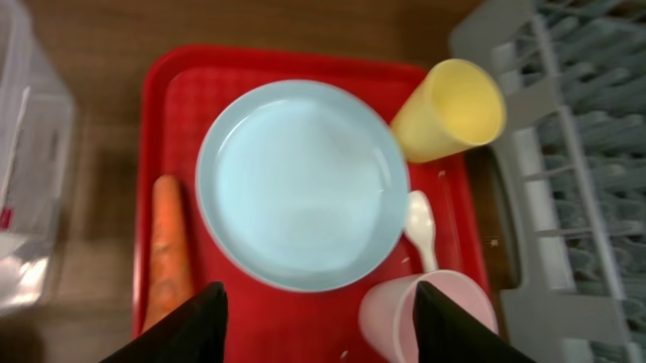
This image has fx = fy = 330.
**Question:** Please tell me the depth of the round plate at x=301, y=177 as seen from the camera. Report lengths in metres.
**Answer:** Somewhere near 0.294m.

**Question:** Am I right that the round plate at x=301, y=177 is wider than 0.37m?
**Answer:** no

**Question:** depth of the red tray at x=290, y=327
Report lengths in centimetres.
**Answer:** 26.1cm from the camera.

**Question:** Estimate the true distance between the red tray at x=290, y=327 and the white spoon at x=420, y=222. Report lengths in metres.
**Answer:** 0.149m or so.

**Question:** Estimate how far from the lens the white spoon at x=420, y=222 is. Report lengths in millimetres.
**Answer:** Maybe 307mm.

